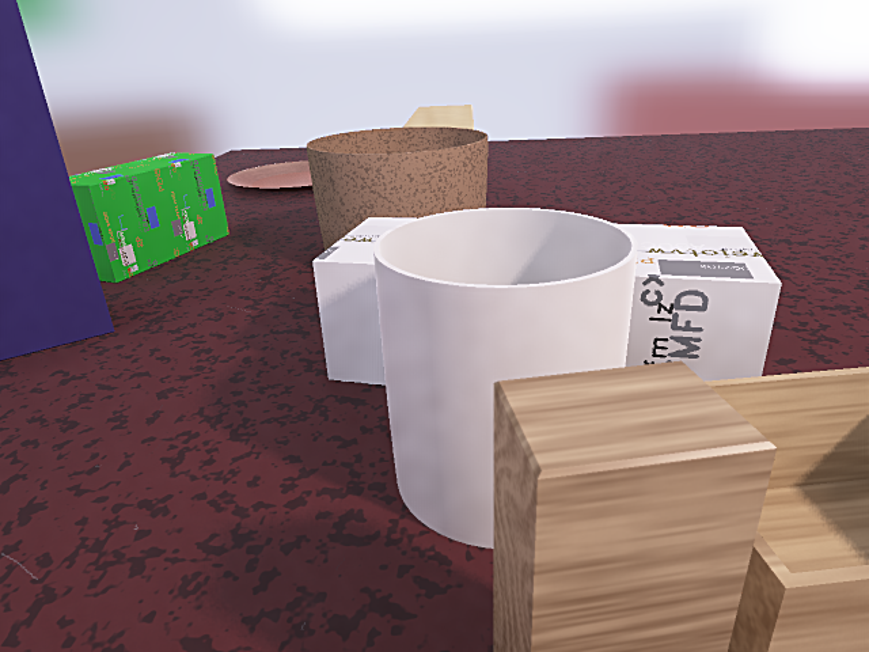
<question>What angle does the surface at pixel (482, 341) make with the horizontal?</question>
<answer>about 90 deg</answer>
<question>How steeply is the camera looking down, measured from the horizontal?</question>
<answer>about 25 deg</answer>
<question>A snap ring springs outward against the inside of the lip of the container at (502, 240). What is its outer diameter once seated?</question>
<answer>about 7 centimetres</answer>
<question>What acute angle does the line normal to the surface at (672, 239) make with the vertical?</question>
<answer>about 0 deg</answer>
